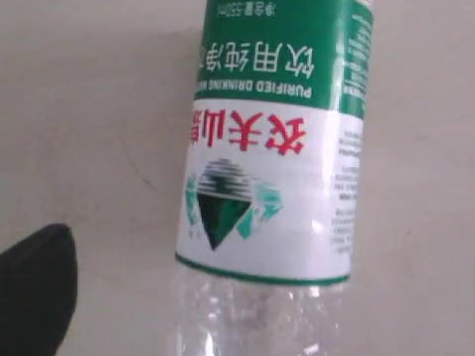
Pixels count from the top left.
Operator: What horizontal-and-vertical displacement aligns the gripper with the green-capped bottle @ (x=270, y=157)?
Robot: left by 3 millimeters; up by 11 millimeters
